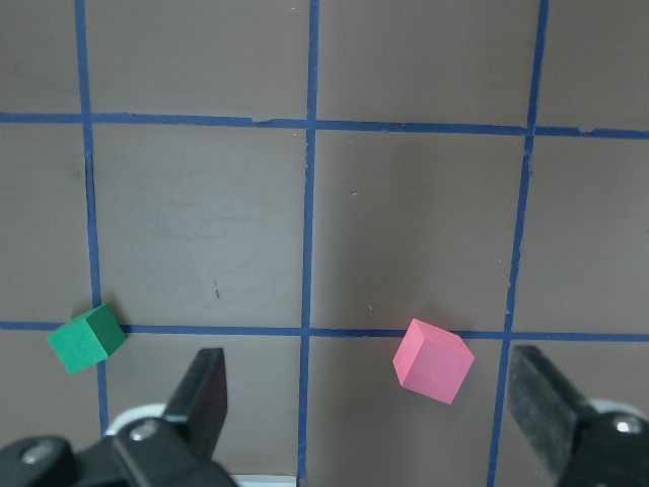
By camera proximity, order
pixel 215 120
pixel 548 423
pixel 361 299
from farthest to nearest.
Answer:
pixel 361 299
pixel 215 120
pixel 548 423

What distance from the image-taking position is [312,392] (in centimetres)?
56.7

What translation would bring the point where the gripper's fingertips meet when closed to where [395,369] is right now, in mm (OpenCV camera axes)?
(59, 104, 371)

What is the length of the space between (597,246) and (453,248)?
0.166 m

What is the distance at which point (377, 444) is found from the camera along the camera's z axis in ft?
1.911

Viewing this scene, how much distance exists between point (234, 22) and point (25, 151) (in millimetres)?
262

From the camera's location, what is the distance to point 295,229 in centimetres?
53.0

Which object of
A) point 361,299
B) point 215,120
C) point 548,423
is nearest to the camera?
point 548,423

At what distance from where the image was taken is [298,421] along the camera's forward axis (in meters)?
0.574

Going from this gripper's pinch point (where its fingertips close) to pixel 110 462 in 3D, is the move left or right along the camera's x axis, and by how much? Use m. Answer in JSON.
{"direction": "left", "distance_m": 0.056}

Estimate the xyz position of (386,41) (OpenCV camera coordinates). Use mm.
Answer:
(57, -210, 495)

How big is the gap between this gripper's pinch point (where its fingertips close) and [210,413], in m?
0.055

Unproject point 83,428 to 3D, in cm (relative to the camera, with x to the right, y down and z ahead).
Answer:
(-30.0, 22.5, 56.9)

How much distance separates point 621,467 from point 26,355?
2.054ft

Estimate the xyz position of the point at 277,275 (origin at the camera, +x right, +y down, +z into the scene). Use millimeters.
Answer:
(-63, 38, 539)

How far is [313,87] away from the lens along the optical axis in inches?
19.75

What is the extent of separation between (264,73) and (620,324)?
0.500m

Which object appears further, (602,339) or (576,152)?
(602,339)

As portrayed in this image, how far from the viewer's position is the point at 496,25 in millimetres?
495

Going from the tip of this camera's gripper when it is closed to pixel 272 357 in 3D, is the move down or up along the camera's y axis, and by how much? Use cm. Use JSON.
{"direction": "down", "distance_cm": 9.7}

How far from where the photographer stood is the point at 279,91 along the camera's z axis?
502 mm

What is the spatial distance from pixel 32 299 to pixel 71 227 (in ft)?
0.321

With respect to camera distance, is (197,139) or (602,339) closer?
(197,139)

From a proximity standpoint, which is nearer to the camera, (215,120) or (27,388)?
(215,120)

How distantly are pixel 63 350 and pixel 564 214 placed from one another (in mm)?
564

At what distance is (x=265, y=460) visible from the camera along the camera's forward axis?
1.913 ft

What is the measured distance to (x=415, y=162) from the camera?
1.703 ft
